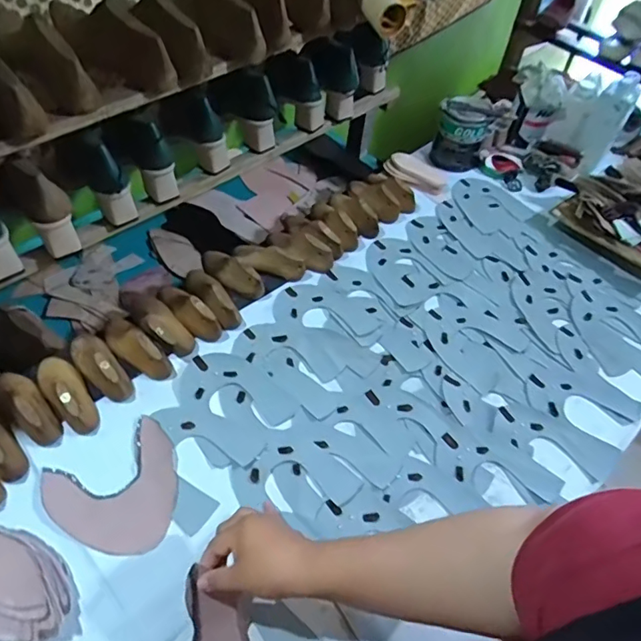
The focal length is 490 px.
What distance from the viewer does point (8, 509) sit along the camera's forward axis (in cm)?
62.6

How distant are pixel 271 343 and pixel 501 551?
47.7cm

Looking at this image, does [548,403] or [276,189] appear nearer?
[548,403]

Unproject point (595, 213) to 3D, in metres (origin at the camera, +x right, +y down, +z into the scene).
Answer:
(0.547, -0.211, 0.976)

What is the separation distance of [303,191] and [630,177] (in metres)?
0.74

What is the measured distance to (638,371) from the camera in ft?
2.73

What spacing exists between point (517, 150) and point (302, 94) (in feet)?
1.79

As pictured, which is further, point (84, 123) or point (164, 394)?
point (164, 394)

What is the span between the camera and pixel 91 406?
2.329ft

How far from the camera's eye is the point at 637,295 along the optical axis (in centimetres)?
93.7

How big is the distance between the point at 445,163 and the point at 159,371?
2.610 ft

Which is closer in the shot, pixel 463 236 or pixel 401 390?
pixel 401 390

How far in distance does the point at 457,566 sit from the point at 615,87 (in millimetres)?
1109

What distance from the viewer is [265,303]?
34.07 inches

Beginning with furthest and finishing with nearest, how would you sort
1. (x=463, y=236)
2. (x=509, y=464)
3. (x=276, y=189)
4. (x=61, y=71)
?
(x=276, y=189) → (x=463, y=236) → (x=509, y=464) → (x=61, y=71)

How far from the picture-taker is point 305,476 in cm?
68.2

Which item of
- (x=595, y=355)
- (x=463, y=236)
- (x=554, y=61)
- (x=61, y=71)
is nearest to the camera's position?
(x=61, y=71)

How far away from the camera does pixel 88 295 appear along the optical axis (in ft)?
3.30

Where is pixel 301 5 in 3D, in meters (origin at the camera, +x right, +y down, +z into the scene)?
(-0.032, -0.532, 0.841)

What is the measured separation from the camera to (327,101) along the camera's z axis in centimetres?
104.3

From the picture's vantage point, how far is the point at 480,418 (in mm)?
744

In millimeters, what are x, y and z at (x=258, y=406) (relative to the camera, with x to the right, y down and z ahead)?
(-93, 129, 740)

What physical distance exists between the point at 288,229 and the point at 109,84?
38.6 centimetres
